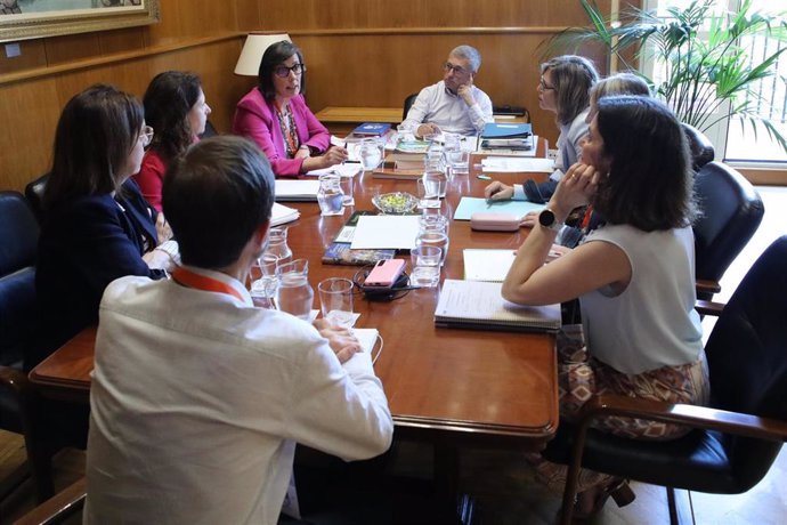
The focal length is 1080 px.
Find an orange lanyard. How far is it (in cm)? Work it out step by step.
Position in the image: (204, 283)
Opposite edges: (172, 273), (245, 300)
Size in the image = √((245 - 172)² + (300 - 273)²) = 78 px
Actual size ≈ 15.9 cm
Distance = focal length × actual size / size in the image = 1080 × 15.9 / 78 = 220.2 cm
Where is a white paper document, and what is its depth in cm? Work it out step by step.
Position in the image: (489, 308)
Opposite edges: (438, 300), (559, 321)
Size in the image = √((559 - 438)² + (321 - 300)²) = 123 px
Actual size ≈ 31.6 cm
Distance = focal length × actual size / size in the image = 1080 × 31.6 / 123 = 277.5 cm
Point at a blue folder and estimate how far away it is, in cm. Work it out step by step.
Position in the image: (506, 130)
Opposite edges: (484, 130), (532, 130)
Size in the image = 532 - 484 = 48 px
Actual size ≈ 21.2 cm
Distance = focal length × actual size / size in the image = 1080 × 21.2 / 48 = 477.0 cm
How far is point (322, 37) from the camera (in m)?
6.487
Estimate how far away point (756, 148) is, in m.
6.609
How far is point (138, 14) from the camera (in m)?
5.008
